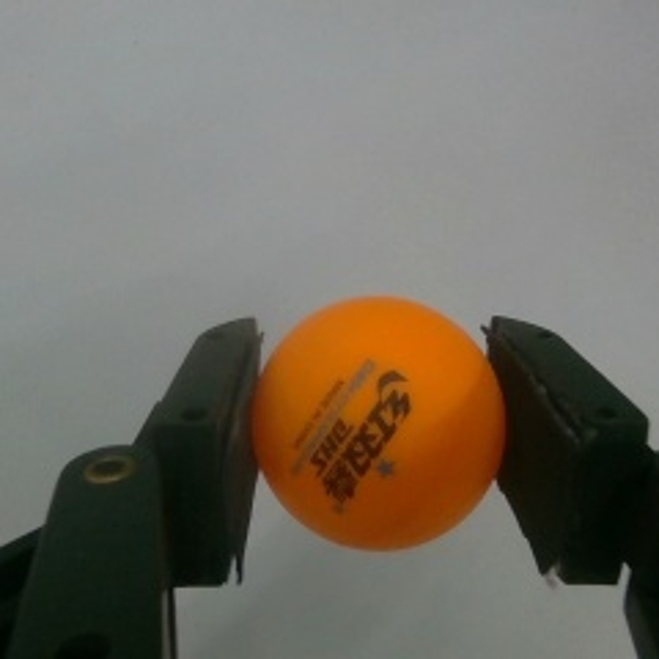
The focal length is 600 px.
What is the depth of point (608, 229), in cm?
27.2
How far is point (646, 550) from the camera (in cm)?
6.7
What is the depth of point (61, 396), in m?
0.18
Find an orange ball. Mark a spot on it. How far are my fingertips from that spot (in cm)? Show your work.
Where the fingertips would meet: pixel (367, 369), depth ≈ 11.4 cm
Orange ball: pixel (377, 410), depth ≈ 8.0 cm
Ahead = object depth - fingertip depth = 8.0 - 11.4 = -3.4 cm
Right of the fingertips ≈ -0.1 cm
Down from the fingertips ≈ 0.3 cm
Straight-line distance = √(ahead² + right² + down²) = √((-3.4)² + (-0.1)² + 0.3²) = 3.4 cm
